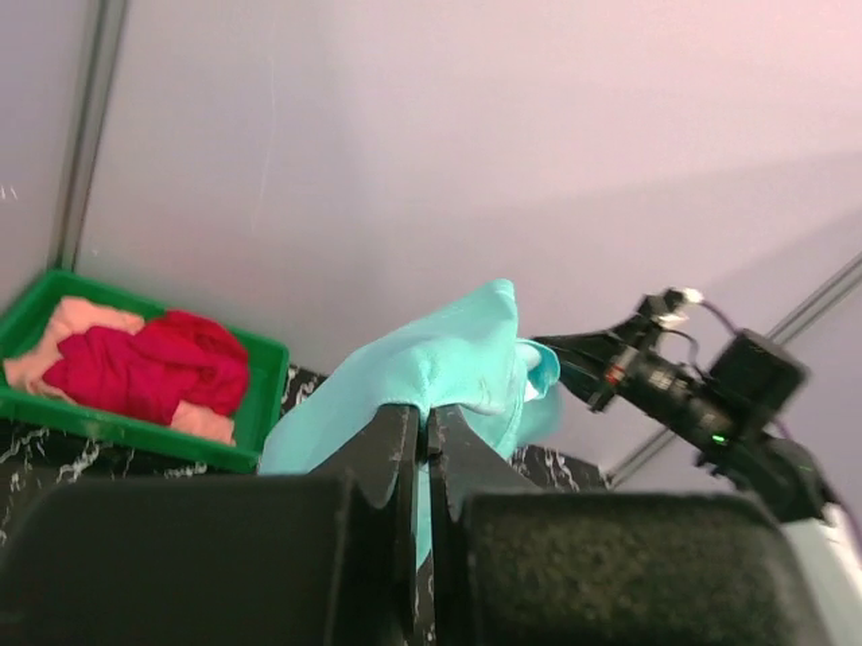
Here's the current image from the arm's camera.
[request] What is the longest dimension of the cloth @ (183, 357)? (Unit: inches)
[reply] 10.8 inches
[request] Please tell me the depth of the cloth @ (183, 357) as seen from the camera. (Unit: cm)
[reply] 78.0 centimeters
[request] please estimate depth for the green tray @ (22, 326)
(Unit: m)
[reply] 0.689 meters
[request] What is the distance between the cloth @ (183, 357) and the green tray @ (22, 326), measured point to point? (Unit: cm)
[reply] 20.1 centimeters
